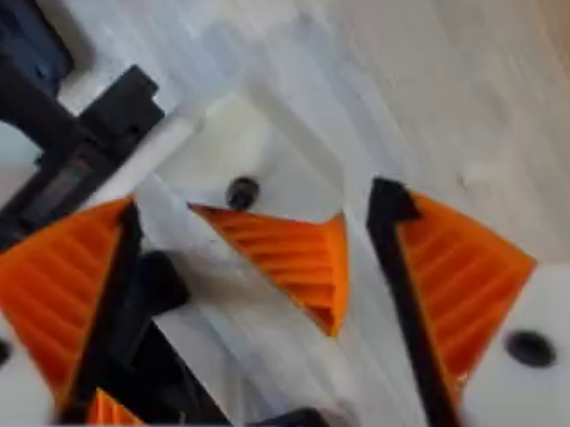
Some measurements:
I want to know how far the white empty holder @ (220, 155) is from the camera.

187 millimetres, roughly.

I want to know how far the spot at (311, 71) is from the camera.

364 millimetres, roughly.

I want to know how far the spot at (251, 403) is from the camera.

474 millimetres, roughly.

I want to know how far the spot at (457, 162) is from the camera.

380 millimetres, roughly.

